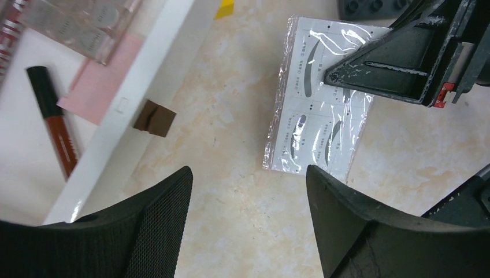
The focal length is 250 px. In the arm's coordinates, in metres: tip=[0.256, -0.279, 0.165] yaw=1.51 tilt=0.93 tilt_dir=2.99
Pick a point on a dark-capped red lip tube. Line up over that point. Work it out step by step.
Dark-capped red lip tube: pixel (58, 130)
Going straight down, the gripper lands at: (235, 162)
Error right in the picture: about -0.138 m
Error up in the picture: about 0.028 m
Picture right, in the arm's axes = (cos(yaw), sin(yaw)) = (cos(1.51), sin(1.51)) = (0.061, 0.998)
Picture up, in the arm's axes = (-sin(yaw), cos(yaw)) = (-0.998, 0.061)
Move = error right * picture right + error up * picture up = -0.138 * (0.061, 0.998) + 0.028 * (-0.998, 0.061) = (-0.036, -0.136) m
Goal = tip + move = (0.256, -0.279) + (-0.036, -0.136) = (0.220, -0.415) m
Distance to move = sqrt((-0.036)^2 + (-0.136)^2) = 0.141 m
Lined up before the move (within 0.02 m)? 0.141 >= 0.02, so no
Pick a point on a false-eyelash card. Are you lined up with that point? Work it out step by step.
False-eyelash card: pixel (315, 133)
Going straight down, the gripper lands at: (235, 162)
Error right in the picture: about 0.072 m
Error up in the picture: about 0.029 m
Picture right, in the arm's axes = (cos(yaw), sin(yaw)) = (cos(1.51), sin(1.51)) = (0.061, 0.998)
Picture up, in the arm's axes = (-sin(yaw), cos(yaw)) = (-0.998, 0.061)
Move = error right * picture right + error up * picture up = 0.072 * (0.061, 0.998) + 0.029 * (-0.998, 0.061) = (-0.025, 0.074) m
Goal = tip + move = (0.256, -0.279) + (-0.025, 0.074) = (0.231, -0.205) m
Distance to move = sqrt((-0.025)^2 + 0.074^2) = 0.078 m
Lined up (within 0.02 m)? 0.078 >= 0.02, so no
